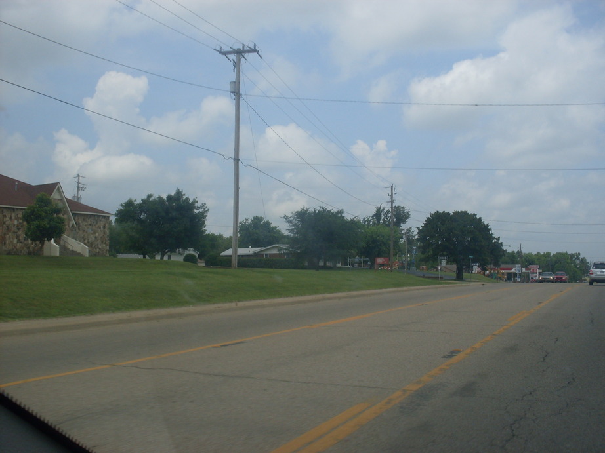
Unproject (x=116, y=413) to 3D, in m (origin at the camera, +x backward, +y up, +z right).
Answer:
(-5.91, -2.01, -2.00)

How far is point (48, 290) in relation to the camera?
17.2 metres

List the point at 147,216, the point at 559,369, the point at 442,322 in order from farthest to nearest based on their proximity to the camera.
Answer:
the point at 147,216 → the point at 442,322 → the point at 559,369

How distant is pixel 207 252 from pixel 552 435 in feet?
232

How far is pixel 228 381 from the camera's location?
24.6 ft

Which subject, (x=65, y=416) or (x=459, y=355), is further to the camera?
(x=459, y=355)

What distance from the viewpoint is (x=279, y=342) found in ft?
36.3

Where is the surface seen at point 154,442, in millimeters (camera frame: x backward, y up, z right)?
(-5070, -1994, -1363)

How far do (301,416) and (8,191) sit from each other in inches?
1669

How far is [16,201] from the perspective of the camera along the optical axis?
134ft

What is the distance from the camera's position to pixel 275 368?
8.43 metres

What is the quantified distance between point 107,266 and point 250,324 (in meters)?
25.7

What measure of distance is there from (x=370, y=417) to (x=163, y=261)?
122ft

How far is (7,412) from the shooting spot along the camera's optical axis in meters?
4.68

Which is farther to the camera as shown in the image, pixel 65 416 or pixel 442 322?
pixel 442 322

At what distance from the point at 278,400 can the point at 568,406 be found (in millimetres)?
3423

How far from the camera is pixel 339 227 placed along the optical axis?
2426 inches

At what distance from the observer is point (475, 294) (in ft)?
93.9

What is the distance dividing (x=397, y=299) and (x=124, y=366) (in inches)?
682

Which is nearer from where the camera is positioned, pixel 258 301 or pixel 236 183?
pixel 258 301

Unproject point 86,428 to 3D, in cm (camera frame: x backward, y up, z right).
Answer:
(-538, -197, -211)

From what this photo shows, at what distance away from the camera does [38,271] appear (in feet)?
78.3

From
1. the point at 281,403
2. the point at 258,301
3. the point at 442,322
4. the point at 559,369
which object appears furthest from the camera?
the point at 258,301
